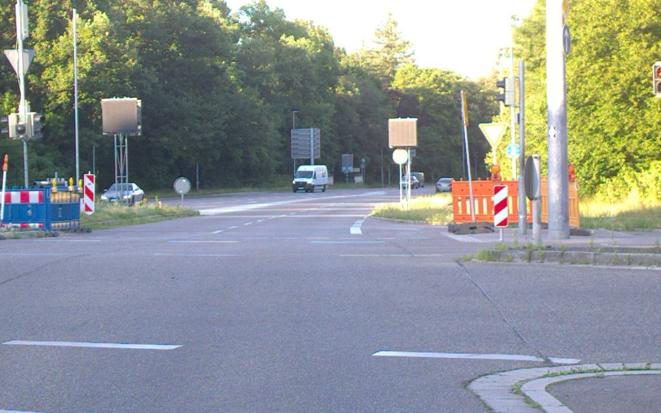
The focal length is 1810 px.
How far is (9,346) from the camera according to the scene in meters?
14.3

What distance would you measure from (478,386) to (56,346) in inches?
156

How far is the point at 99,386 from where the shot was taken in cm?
1172

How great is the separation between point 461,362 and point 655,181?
45404 millimetres

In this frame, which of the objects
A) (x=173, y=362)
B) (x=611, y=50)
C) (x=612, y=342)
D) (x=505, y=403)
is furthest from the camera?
(x=611, y=50)

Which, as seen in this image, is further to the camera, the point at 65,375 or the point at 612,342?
the point at 612,342

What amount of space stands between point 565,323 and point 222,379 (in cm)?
447

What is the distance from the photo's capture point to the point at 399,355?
13321 millimetres

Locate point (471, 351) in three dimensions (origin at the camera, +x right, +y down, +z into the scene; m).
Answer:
(1.06, 1.08, 13.61)

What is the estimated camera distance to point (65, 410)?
420 inches

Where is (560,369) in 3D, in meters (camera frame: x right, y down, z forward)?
(1.58, 1.12, 12.53)

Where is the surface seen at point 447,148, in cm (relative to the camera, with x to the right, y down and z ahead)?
(467, -233, 7280)

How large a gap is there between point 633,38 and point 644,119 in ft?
12.7

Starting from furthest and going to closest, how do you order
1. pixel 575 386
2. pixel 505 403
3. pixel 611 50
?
pixel 611 50 → pixel 575 386 → pixel 505 403

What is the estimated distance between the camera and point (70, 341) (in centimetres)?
1469

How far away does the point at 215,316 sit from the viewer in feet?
54.1

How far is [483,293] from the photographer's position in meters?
18.4

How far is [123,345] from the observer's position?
14137 millimetres

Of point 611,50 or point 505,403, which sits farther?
point 611,50

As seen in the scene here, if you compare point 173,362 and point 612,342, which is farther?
point 612,342

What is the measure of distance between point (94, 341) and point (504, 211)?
19.2 meters

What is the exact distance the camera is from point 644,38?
2390 inches

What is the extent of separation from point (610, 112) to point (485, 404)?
168 ft
